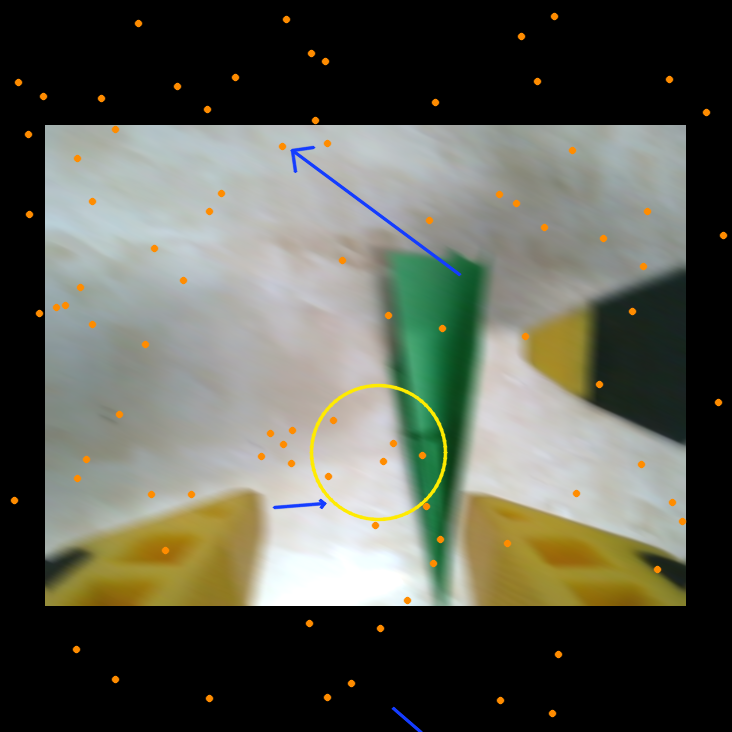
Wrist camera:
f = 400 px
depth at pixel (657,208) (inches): 16.6
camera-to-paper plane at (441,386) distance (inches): 9.0
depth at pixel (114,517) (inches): 5.8
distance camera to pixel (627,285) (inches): 14.3
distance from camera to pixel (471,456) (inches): 9.4
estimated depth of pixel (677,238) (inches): 17.1
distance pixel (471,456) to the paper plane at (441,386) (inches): 1.9
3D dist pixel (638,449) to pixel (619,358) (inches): 10.3
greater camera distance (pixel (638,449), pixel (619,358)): pixel (638,449)
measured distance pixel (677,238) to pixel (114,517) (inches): 22.4
